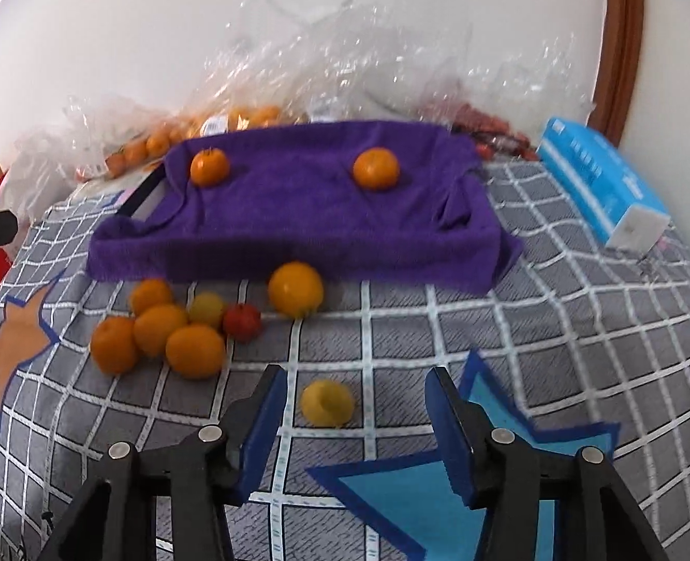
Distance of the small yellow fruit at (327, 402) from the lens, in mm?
Around 146 millimetres.

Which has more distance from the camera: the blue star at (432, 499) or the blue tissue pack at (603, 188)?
The blue tissue pack.

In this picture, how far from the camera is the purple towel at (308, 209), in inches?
Around 11 inches.

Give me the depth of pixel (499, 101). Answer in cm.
Around 36 centimetres.

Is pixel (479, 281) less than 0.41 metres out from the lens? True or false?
True.

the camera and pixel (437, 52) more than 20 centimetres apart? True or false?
True.

